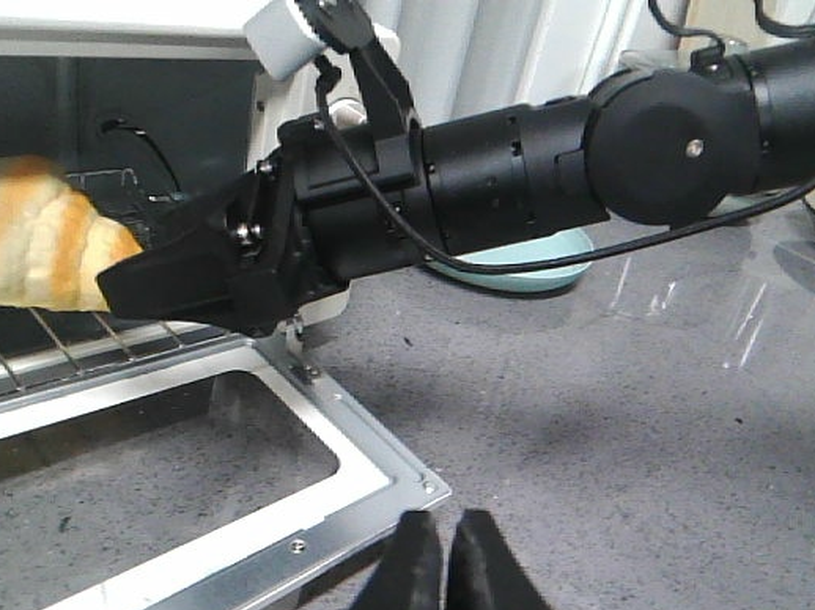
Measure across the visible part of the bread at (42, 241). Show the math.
Physical size ≈ 6.8 cm
Opposite edges: (42, 159), (42, 307)
Apparent size = 307 − 159 = 148 px
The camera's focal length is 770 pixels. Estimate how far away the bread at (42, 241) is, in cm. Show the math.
Depth = focal length × physical size ÷ apparent size = 770 × 6.8 ÷ 148 = 35.4 cm
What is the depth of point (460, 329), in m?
0.578
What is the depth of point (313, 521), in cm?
34.1
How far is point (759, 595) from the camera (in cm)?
41.2
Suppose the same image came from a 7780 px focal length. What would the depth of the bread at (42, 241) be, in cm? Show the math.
Depth = focal length × physical size ÷ apparent size = 7780 × 6.8 ÷ 148 = 357.5 cm
